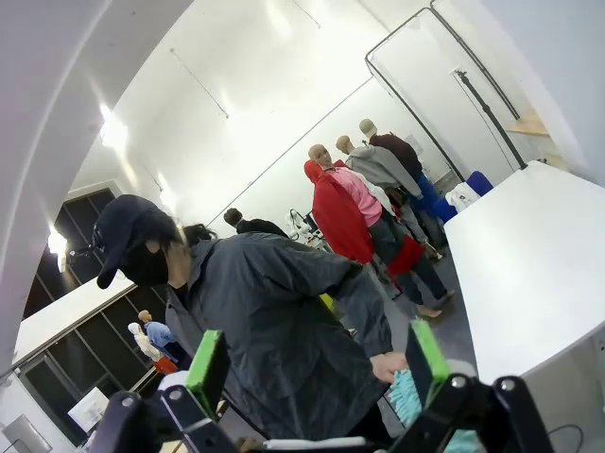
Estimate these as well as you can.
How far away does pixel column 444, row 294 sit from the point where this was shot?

Maybe 253 centimeters.

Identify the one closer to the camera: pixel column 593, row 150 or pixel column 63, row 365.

pixel column 593, row 150

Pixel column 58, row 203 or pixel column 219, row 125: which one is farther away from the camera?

Pixel column 219, row 125 is the more distant one.

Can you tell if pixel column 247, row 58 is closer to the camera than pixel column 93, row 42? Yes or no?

No

